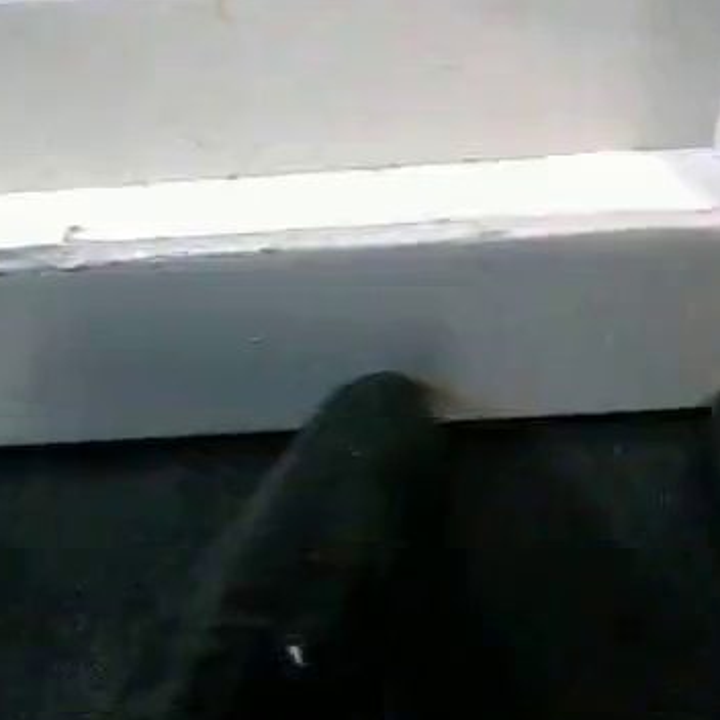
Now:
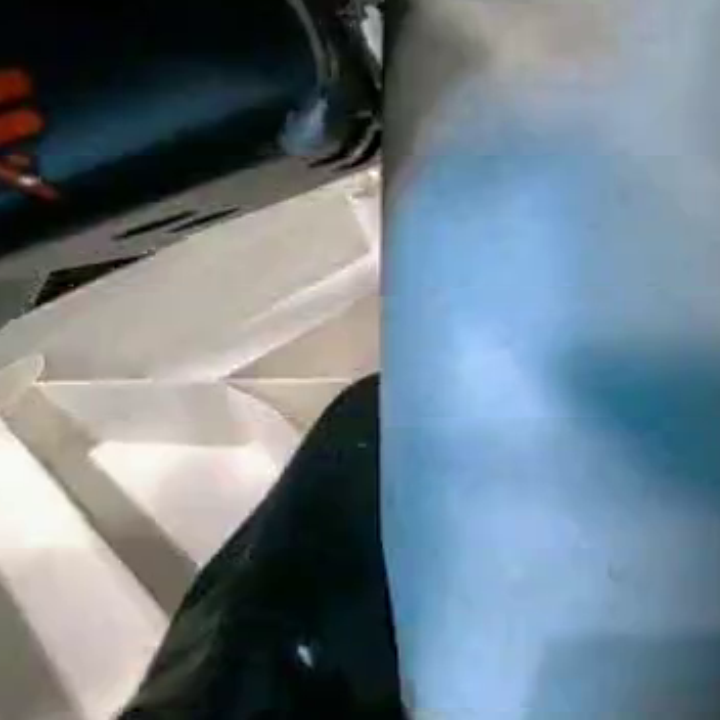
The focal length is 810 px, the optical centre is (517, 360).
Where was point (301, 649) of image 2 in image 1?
moved
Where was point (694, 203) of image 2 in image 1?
out of view
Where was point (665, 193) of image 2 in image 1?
out of view
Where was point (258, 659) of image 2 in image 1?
moved
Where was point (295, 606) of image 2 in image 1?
moved
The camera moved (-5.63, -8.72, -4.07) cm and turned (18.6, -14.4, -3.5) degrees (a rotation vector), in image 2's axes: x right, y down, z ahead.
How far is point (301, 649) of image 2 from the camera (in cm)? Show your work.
Match in image 1: it moved, so can't triangulate
Depth ~ 6.5 cm
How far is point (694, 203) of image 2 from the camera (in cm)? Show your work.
Match in image 1: out of view, so can't triangulate
Depth ~ 5.6 cm
